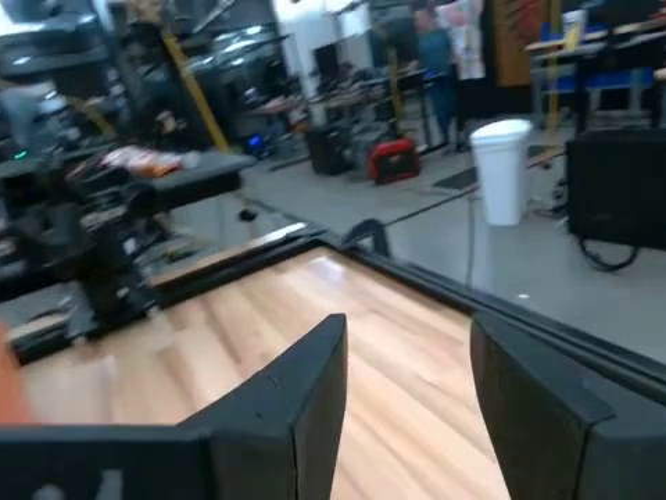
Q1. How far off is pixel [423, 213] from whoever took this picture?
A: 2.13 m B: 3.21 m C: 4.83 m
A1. B

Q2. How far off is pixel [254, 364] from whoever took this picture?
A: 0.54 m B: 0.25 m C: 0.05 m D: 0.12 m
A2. A

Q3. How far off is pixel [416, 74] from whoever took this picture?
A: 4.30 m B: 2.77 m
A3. A

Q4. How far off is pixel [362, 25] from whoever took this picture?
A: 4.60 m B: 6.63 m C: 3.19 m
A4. A

